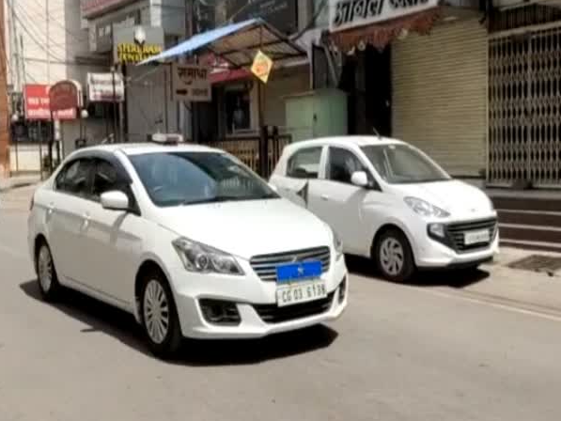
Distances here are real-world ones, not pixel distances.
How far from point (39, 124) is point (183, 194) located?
25942 mm

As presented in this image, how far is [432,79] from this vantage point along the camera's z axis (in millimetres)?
14342

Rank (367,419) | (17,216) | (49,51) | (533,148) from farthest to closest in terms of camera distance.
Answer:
(49,51) → (17,216) → (533,148) → (367,419)

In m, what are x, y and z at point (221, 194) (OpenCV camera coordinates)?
(-0.50, -0.13, 6.30)

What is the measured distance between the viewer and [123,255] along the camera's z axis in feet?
19.7

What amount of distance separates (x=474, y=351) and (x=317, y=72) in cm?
1123

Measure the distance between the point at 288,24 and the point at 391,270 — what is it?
9864mm

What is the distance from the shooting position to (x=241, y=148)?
663 inches

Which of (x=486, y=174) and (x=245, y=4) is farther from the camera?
(x=245, y=4)

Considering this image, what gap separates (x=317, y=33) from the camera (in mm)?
16296

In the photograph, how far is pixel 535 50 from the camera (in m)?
12.4

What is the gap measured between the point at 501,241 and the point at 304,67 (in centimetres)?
822

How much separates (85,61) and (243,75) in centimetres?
1295

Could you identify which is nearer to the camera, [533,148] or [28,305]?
[28,305]

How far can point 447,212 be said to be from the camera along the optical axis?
835 cm

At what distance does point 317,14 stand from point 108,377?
40.8 feet

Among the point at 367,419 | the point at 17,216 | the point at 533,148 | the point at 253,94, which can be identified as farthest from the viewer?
the point at 253,94

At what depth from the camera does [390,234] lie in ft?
28.6

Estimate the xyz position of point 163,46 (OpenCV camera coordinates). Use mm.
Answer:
(-3336, -4695, 21217)

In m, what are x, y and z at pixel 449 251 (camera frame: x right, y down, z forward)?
(1.86, 0.45, 8.24)

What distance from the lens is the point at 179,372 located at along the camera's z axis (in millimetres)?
5242

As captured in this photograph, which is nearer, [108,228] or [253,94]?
[108,228]

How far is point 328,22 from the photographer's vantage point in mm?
15463
